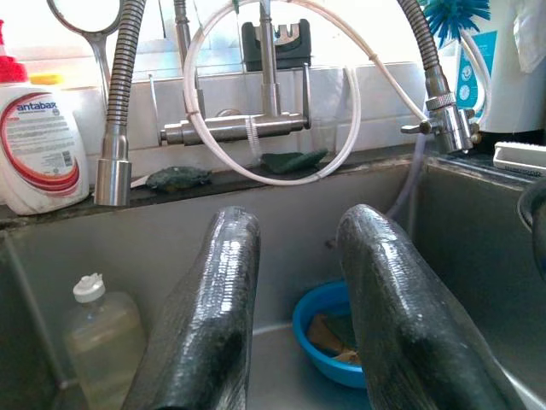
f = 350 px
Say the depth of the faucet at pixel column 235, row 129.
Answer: 0.395 meters
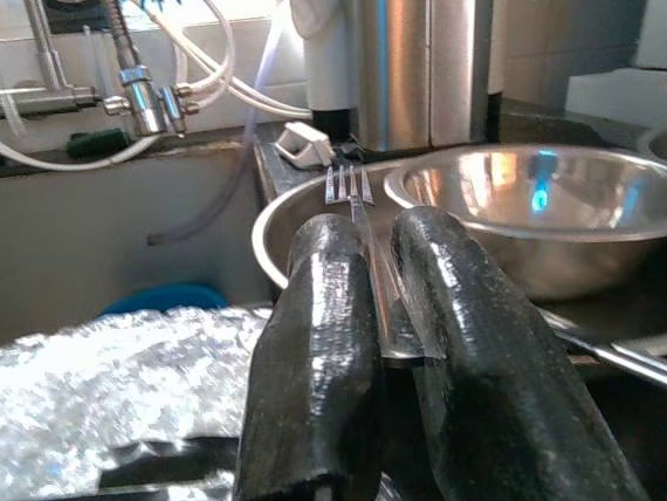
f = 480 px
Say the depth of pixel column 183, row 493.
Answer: 0.107 meters
